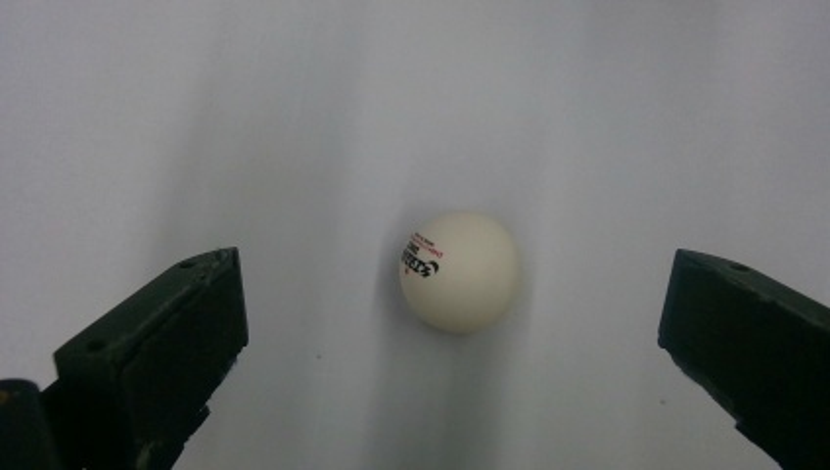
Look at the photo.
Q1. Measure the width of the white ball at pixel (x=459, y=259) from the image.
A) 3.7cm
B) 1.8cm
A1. A

